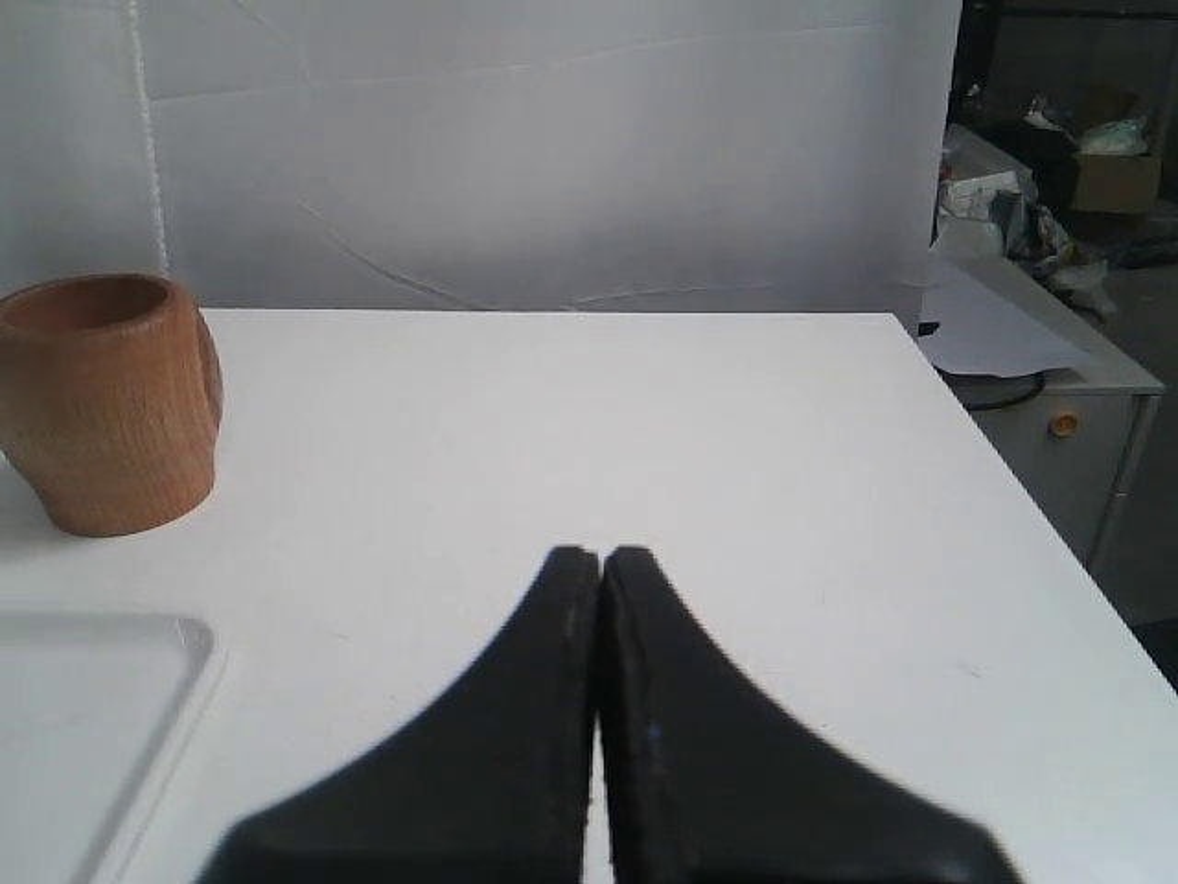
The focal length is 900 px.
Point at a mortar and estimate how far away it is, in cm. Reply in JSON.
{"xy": [107, 402], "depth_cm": 41.6}
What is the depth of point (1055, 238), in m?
2.521
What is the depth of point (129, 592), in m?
0.421
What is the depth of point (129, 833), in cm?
30.7
